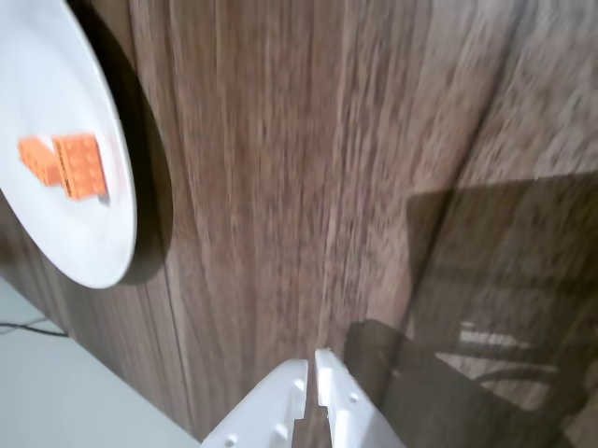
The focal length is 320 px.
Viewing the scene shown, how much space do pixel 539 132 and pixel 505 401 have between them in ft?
0.301

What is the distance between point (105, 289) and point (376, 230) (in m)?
0.253

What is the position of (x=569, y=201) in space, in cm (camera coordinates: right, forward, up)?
(7.8, 8.5, 1.1)

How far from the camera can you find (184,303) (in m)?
0.217

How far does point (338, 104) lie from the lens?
0.363 ft

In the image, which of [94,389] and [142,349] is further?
[94,389]

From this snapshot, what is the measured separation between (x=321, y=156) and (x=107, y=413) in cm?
34.6

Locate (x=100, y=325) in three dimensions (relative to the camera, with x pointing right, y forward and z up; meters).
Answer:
(-0.174, 0.329, -0.082)

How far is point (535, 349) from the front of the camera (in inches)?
4.06

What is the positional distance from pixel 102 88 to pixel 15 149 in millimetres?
158

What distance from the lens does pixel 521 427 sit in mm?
115

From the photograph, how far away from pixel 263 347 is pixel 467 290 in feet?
0.363

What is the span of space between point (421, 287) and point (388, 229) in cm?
2.5

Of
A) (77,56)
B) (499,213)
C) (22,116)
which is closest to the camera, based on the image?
(499,213)

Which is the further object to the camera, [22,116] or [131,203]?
[22,116]

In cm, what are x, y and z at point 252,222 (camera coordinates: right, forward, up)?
(-1.0, 15.4, 1.0)

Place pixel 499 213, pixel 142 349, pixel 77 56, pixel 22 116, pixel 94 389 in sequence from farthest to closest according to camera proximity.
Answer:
pixel 94 389
pixel 142 349
pixel 22 116
pixel 77 56
pixel 499 213

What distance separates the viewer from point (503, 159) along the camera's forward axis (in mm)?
90

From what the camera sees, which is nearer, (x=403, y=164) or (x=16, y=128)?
(x=403, y=164)

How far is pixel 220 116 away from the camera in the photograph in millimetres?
143

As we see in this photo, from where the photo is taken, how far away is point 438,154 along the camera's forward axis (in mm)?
99

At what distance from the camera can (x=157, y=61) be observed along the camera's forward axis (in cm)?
15.3

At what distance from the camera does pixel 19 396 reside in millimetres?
358
